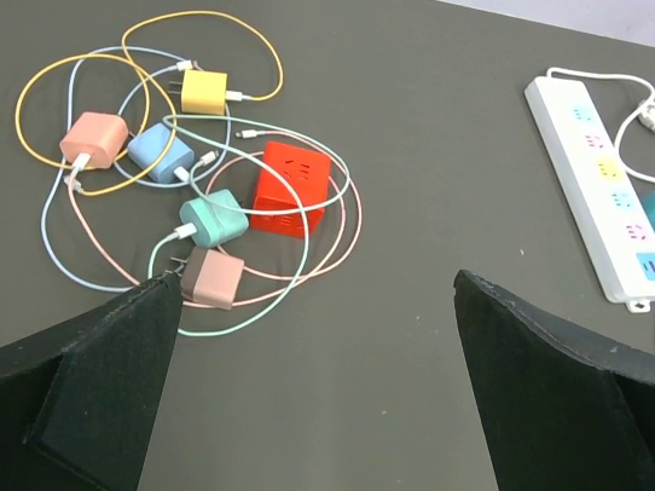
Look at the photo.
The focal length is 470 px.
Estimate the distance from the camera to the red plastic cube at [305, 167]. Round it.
roughly 0.42 meters

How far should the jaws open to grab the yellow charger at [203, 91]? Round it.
roughly 0.04 meters

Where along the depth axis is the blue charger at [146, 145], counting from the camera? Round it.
roughly 0.42 meters

